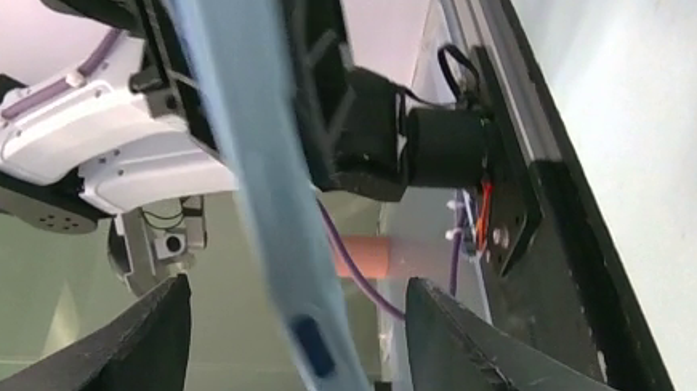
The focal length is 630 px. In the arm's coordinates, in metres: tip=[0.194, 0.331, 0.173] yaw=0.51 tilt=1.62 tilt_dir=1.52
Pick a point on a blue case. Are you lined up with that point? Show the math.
Blue case: at (249, 132)
Going straight down, the gripper lands: right of the picture
Gap right in the picture ≈ 0.042 m, after correcting for the viewing angle (in raw pixels, the point is left of the landing spot)
Gap up in the picture ≈ -0.033 m
Picture right, in the arm's axes = (cos(yaw), sin(yaw)) = (cos(0.51), sin(0.51)) = (0.873, 0.488)
Picture up, in the arm's axes = (-sin(yaw), cos(yaw)) = (-0.488, 0.873)
Move = gap right × picture right + gap up × picture up = 0.042 × (0.873, 0.488) + (-0.033) × (-0.488, 0.873) = (0.053, -0.008) m
Goal = tip + move = (0.194, 0.331) + (0.053, -0.008) = (0.247, 0.323) m
Length of the move = √(0.053² + (-0.008)²) = 0.054 m
Lined up (within 0.02 m)? 0.054 ≥ 0.02, so no
